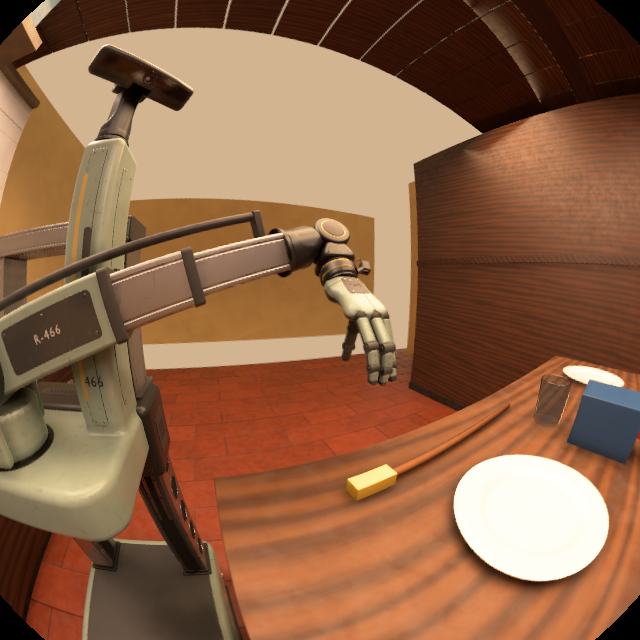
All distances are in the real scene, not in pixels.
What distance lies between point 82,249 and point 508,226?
242.2 cm

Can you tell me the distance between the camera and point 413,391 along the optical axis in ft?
8.918

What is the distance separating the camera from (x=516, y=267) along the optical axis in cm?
158.3

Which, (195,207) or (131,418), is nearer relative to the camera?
(131,418)

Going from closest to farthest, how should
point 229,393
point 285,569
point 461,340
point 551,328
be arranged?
1. point 285,569
2. point 551,328
3. point 461,340
4. point 229,393

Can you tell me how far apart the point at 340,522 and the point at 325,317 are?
5873mm

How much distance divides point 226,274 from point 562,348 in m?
2.101

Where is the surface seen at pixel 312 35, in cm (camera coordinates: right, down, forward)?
(-5.1, -195.2, 94.8)

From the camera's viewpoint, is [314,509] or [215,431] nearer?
[314,509]

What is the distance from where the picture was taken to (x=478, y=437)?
40.6 centimetres

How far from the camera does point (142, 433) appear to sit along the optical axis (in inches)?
13.73

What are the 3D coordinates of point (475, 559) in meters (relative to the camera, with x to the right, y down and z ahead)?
(0.172, 0.265, 0.152)

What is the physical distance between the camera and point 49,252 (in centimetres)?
30.3

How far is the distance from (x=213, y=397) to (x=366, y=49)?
3425 millimetres

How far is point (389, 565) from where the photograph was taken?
17.3 centimetres

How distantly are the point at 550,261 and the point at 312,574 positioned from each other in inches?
84.22

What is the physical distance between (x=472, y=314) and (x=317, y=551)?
7.620 ft

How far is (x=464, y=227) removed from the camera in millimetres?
2025

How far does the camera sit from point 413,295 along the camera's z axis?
13.370ft

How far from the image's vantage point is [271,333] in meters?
5.617

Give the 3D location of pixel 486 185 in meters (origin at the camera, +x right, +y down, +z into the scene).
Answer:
(1.490, -1.204, 1.711)

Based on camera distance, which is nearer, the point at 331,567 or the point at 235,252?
the point at 331,567

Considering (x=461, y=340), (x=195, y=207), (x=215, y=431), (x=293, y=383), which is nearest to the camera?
(x=215, y=431)
